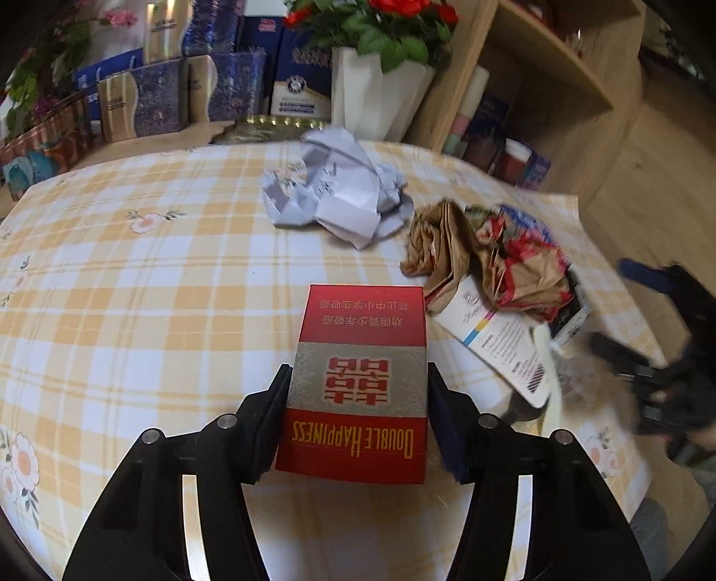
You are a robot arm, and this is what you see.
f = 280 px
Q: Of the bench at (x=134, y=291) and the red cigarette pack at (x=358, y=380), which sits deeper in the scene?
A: the bench
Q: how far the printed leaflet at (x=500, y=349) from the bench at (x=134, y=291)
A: 0.259 m
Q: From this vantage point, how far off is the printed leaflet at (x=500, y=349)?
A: 0.172 m
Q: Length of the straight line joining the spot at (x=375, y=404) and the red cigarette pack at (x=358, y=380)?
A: 0.012 m
